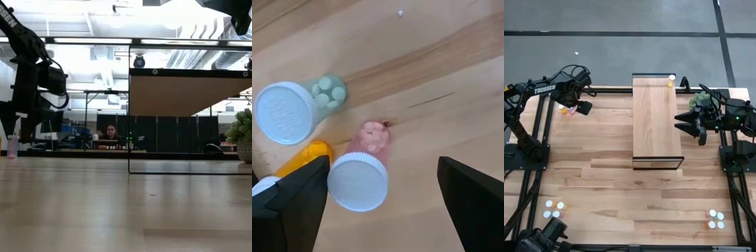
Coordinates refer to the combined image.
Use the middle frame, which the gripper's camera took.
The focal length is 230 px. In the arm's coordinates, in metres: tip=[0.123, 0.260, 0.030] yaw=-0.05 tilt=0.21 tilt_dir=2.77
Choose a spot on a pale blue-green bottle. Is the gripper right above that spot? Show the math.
Pale blue-green bottle: pixel (299, 108)
Where the gripper would land: (388, 167)
Offset right in the picture ≈ -0.032 m
Offset up in the picture ≈ 0.031 m
Picture right, in the arm's axes = (cos(yaw), sin(yaw)) = (cos(-0.05), sin(-0.05)) = (0.999, -0.050)
Picture up, in the arm's axes = (-sin(yaw), cos(yaw)) = (0.050, 0.999)
Move = offset right × picture right + offset up × picture up = -0.032 × (0.999, -0.050) + 0.031 × (0.050, 0.999) = (-0.030, 0.033) m
Goal = tip + move = (0.123, 0.260) + (-0.030, 0.033) = (0.093, 0.293) m
Length of the move = √((-0.030)² + 0.033²) = 0.045 m
Lined up (within 0.02 m)? 0.045 ≥ 0.02, so no
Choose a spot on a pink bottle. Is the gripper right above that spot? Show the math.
Pink bottle: pixel (360, 168)
Where the gripper would land: (388, 167)
Offset right in the picture ≈ -0.008 m
Offset up in the picture ≈ 0.008 m
Picture right, in the arm's axes = (cos(yaw), sin(yaw)) = (cos(-0.05), sin(-0.05)) = (0.999, -0.050)
Picture up, in the arm's axes = (-sin(yaw), cos(yaw)) = (0.050, 0.999)
Move = offset right × picture right + offset up × picture up = -0.008 × (0.999, -0.050) + 0.008 × (0.050, 0.999) = (-0.008, 0.008) m
Goal = tip + move = (0.123, 0.260) + (-0.008, 0.008) = (0.115, 0.268) m
Length of the move = √((-0.008)² + 0.008²) = 0.011 m
Lined up (within 0.02 m)? 0.011 < 0.02, so yes
